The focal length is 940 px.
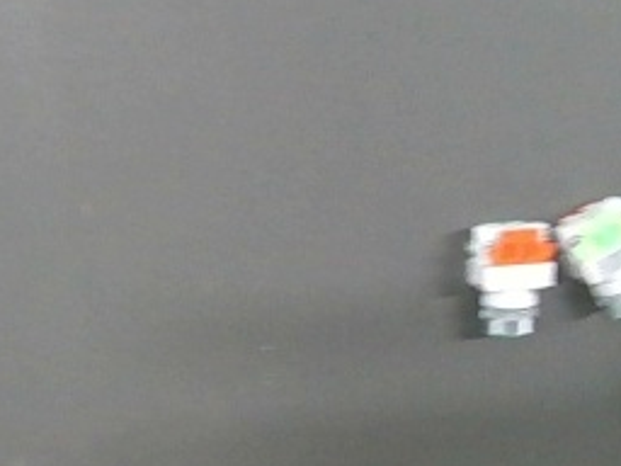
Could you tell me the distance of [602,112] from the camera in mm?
569

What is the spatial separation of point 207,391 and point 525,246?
0.20 meters

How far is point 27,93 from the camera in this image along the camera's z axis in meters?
0.51

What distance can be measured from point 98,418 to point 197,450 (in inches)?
2.49

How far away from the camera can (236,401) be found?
1.829 feet

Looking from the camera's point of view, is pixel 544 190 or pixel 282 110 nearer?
pixel 282 110

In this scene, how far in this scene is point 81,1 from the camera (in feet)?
1.66

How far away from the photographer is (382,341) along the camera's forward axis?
567 millimetres

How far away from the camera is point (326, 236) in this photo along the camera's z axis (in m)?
0.55

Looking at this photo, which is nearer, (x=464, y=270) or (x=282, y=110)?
(x=282, y=110)

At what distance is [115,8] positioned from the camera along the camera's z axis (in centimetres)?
51.0

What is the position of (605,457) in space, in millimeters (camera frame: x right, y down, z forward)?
(178, 139, 606)

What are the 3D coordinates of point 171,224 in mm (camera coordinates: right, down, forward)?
(-80, -5, 534)

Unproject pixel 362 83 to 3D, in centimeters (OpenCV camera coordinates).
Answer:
(2.6, -8.1, 54.1)

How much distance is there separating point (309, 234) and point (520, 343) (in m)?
0.14

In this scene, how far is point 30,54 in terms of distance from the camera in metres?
0.51

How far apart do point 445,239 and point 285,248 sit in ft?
0.30

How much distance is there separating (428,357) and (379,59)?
175 millimetres

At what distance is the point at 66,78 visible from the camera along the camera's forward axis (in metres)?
0.51
